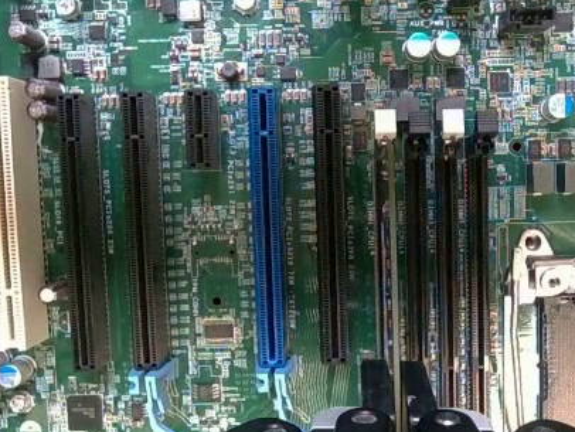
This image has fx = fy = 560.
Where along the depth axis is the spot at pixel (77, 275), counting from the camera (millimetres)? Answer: 189 mm
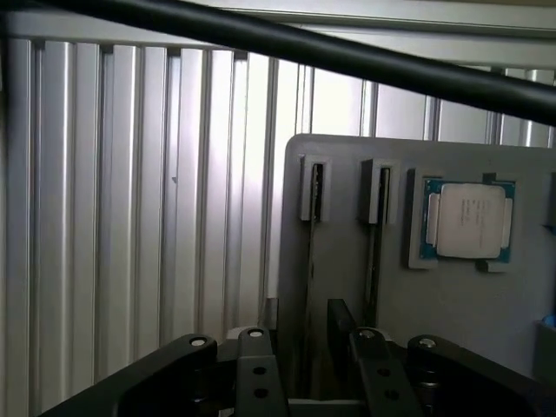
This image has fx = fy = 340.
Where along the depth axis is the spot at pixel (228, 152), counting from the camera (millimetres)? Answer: 207 mm
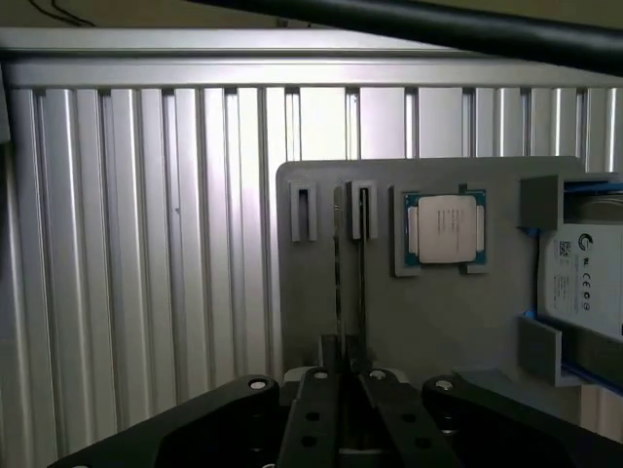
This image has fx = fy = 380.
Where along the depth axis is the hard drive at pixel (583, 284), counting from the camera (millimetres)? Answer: 214 mm
